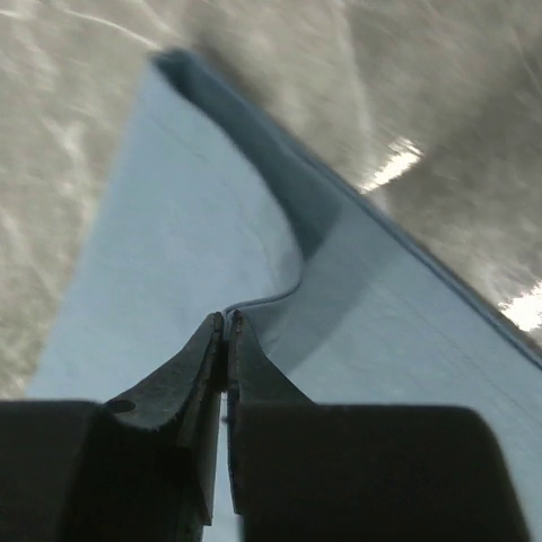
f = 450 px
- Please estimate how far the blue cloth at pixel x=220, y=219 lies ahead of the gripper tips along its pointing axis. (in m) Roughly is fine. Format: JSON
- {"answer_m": 0.07}
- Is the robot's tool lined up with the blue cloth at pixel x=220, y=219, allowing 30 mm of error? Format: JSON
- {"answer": true}
